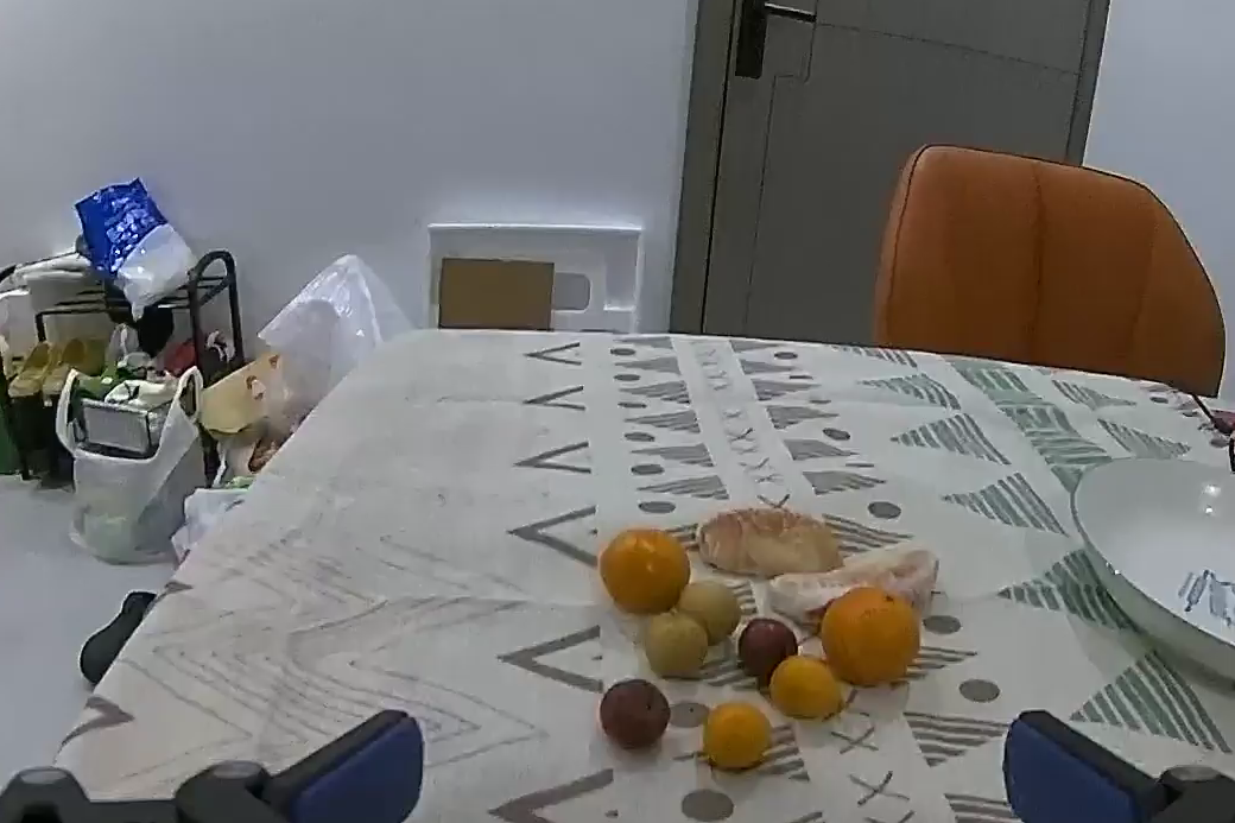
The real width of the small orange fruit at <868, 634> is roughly 40 millimetres.
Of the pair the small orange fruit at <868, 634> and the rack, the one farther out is the rack.
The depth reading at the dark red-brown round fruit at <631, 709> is 308 millimetres.
